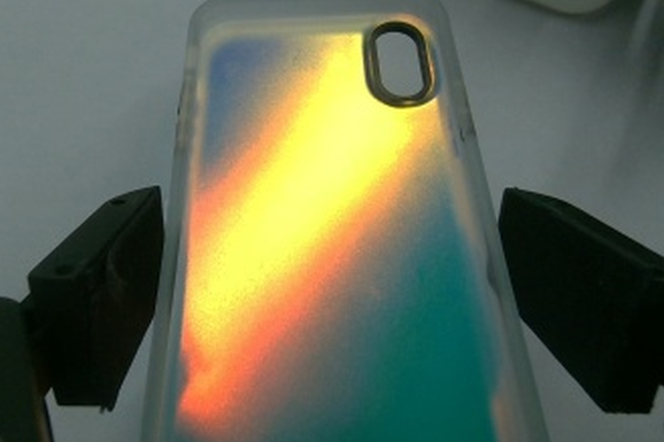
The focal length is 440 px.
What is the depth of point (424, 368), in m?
0.076
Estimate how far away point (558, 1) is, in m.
0.201
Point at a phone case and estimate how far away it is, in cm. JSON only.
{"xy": [340, 344], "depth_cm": 7.9}
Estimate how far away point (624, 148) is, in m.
0.169
